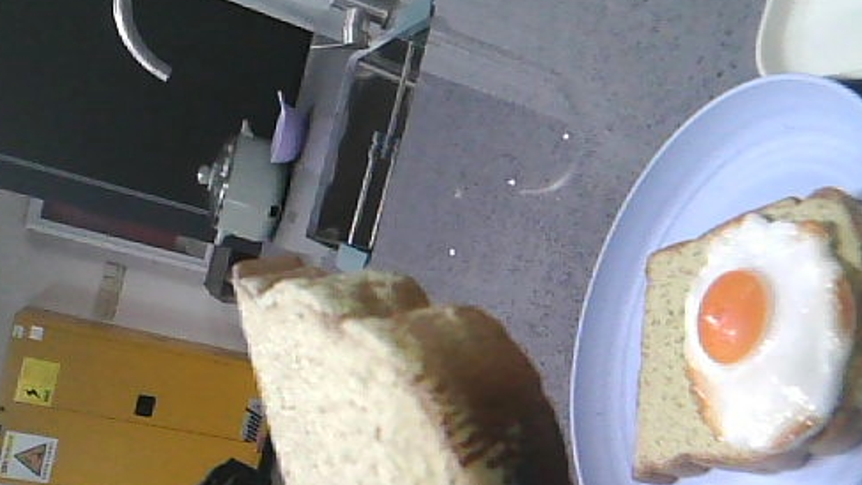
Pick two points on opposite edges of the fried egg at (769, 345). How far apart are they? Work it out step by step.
Real span ≈ 9.1 cm
Opposite edges: (769, 222), (769, 452)
Span in pixels = 452 - 222 = 230 px
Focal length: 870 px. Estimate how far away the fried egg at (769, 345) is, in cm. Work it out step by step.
Depth = focal length · real span / span in pixels = 870 · 9.1 / 230 = 34.4 cm
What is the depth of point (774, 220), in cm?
34.1
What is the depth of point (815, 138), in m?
0.36
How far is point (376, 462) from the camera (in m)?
0.13
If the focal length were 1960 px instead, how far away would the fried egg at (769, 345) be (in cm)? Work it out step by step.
Depth = focal length · real span / span in pixels = 1960 · 9.1 / 230 = 77.5 cm
